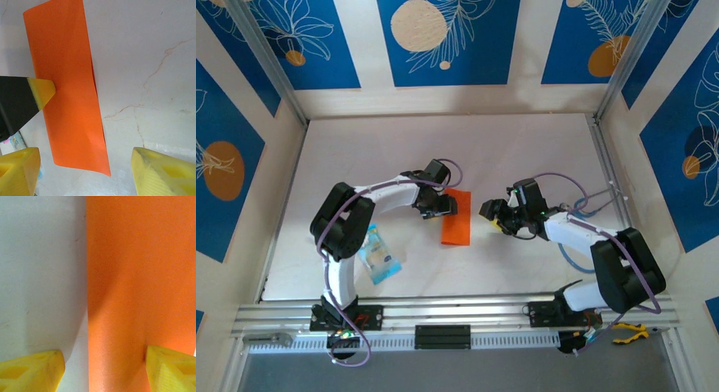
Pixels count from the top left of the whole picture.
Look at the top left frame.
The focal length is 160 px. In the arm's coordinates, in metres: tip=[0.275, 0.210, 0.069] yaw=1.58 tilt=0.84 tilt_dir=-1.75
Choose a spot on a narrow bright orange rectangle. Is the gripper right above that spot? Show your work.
Narrow bright orange rectangle: pixel (68, 102)
Where the gripper would land: (138, 124)
Offset right in the image ≈ -0.091 m
Offset up in the image ≈ -0.005 m (measured in the arm's xy plane; from this camera angle, the point appears above the landing spot)
Image right, in the arm's axes = (cos(yaw), sin(yaw)) = (cos(1.58), sin(1.58)) = (-0.009, 1.000)
Image up, in the arm's axes = (-sin(yaw), cos(yaw)) = (-1.000, -0.009)
Move = offset right * image right + offset up * image up = -0.091 * (-0.009, 1.000) + (-0.005) * (-1.000, -0.009) = (0.006, -0.091) m
Target = tip + move = (0.275, 0.210) + (0.006, -0.091) = (0.281, 0.119) m
Length of the move = sqrt(0.006^2 + (-0.091)^2) = 0.091 m
Lined up (within 0.02 m)? 0.091 >= 0.02, so no
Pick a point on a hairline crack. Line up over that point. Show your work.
Hairline crack: pixel (158, 69)
Where the gripper would land: (138, 124)
Offset right in the image ≈ 0.009 m
Offset up in the image ≈ 0.046 m
Image right, in the arm's axes = (cos(yaw), sin(yaw)) = (cos(1.58), sin(1.58)) = (-0.009, 1.000)
Image up, in the arm's axes = (-sin(yaw), cos(yaw)) = (-1.000, -0.009)
Move = offset right * image right + offset up * image up = 0.009 * (-0.009, 1.000) + 0.046 * (-1.000, -0.009) = (-0.046, 0.009) m
Target = tip + move = (0.275, 0.210) + (-0.046, 0.009) = (0.229, 0.219) m
Length of the move = sqrt((-0.046)^2 + 0.009^2) = 0.047 m
Lined up already (within 0.02 m)? 0.047 >= 0.02, so no
